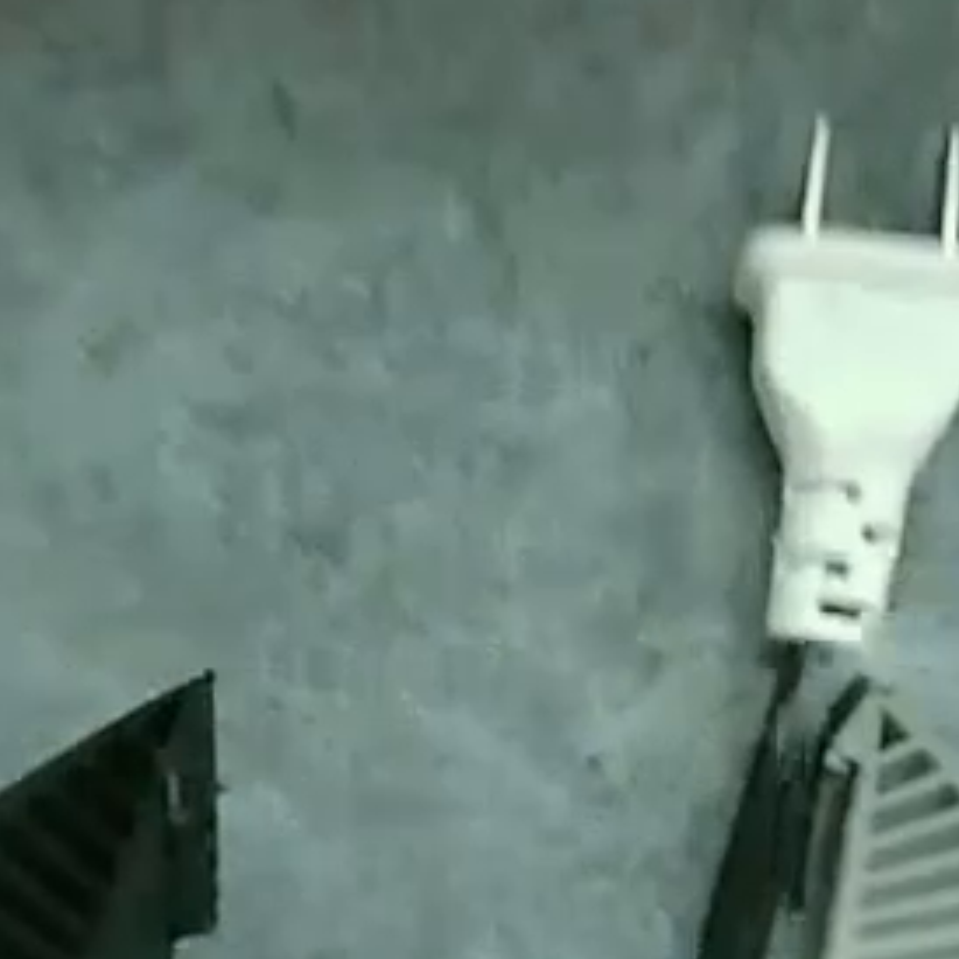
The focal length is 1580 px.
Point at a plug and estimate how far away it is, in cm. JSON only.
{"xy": [873, 383], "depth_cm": 14.7}
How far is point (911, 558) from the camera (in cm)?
14.9
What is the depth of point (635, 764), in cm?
14.9
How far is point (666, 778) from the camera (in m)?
0.15
